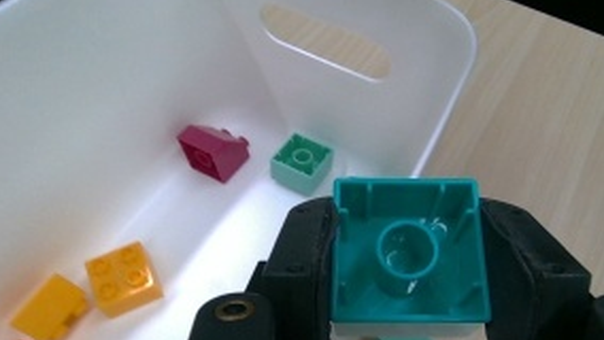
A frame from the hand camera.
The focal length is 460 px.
<question>The white plastic bin seen at (126, 52) is the destination. Which way should the teal square plastic brick seen at (300, 160) be pushed: left or right?</question>
<answer>Left</answer>
<question>In the image, does the teal square plastic brick seen at (300, 160) appear up or down from the white plastic bin seen at (126, 52)?</question>
<answer>Down</answer>
<question>From this view, does the teal square plastic brick seen at (300, 160) appear narrower than 7 cm? True or false?</question>
<answer>True</answer>
